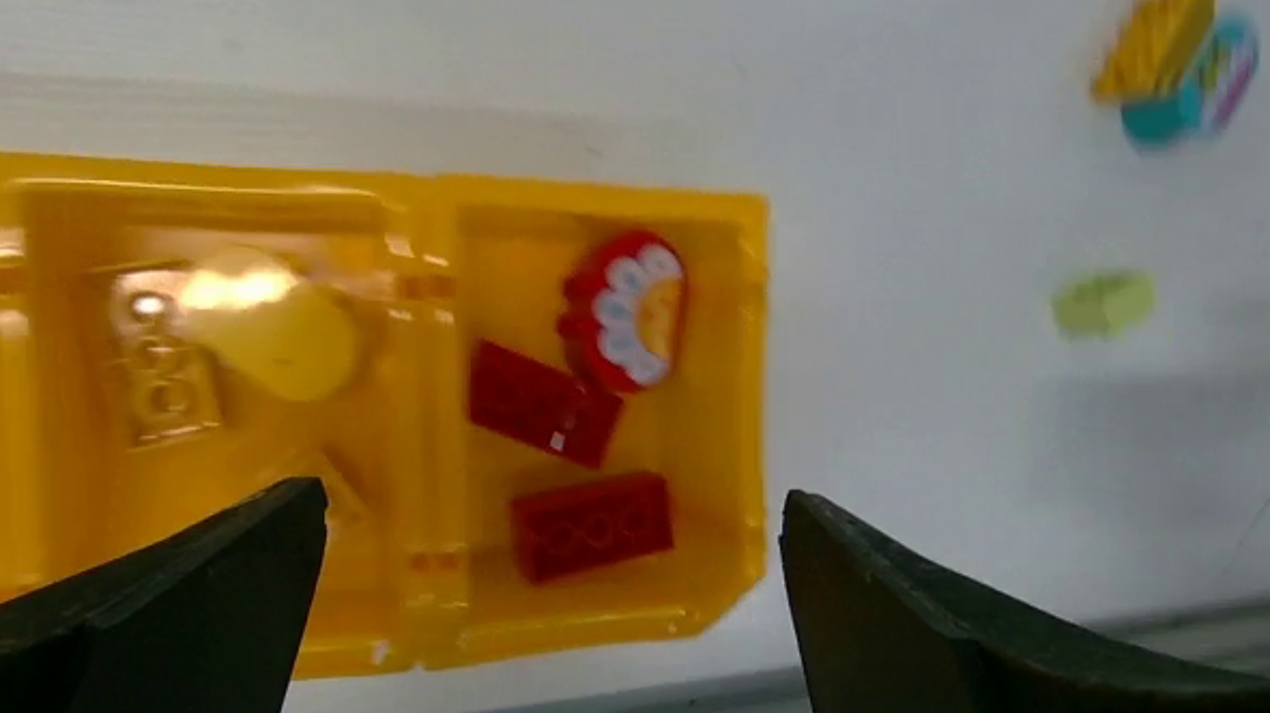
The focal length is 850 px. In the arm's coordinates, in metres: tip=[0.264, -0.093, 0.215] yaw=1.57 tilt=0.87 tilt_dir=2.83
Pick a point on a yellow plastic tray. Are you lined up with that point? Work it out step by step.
Yellow plastic tray: pixel (31, 469)
Spot straight below the gripper: (431, 438)
Gap right in the image ≈ -0.111 m
Gap up in the image ≈ -0.005 m
Image right, in the arm's axes = (cos(yaw), sin(yaw)) = (cos(1.57), sin(1.57)) = (0.001, 1.000)
Image up, in the arm's axes = (-sin(yaw), cos(yaw)) = (-1.000, 0.001)
Move = gap right · image right + gap up · image up = -0.111 · (0.001, 1.000) + (-0.005) · (-1.000, 0.001) = (0.005, -0.111) m
Target = tip + move = (0.264, -0.093) + (0.005, -0.111) = (0.269, -0.204) m
Distance to move = √(0.005² + (-0.111)²) = 0.111 m
Lined up (within 0.02 m)? 0.111 ≥ 0.02, so no
